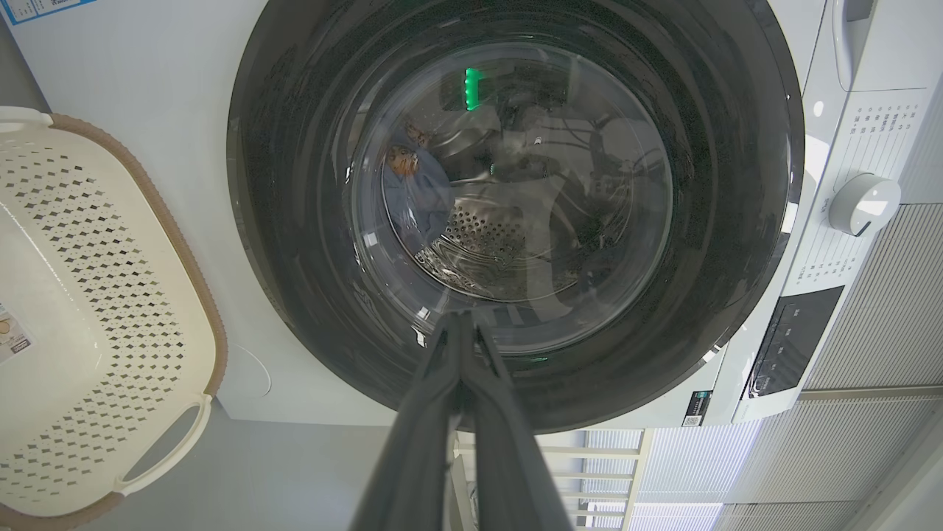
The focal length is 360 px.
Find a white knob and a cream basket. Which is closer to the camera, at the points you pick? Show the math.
White knob: at (866, 203), depth ≈ 26.4 cm
Cream basket: at (109, 310), depth ≈ 36.9 cm
Compare the depths: 26.4 < 36.9
Closer: white knob
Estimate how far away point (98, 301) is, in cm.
36.4
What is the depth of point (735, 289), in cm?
29.0
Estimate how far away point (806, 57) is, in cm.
23.9
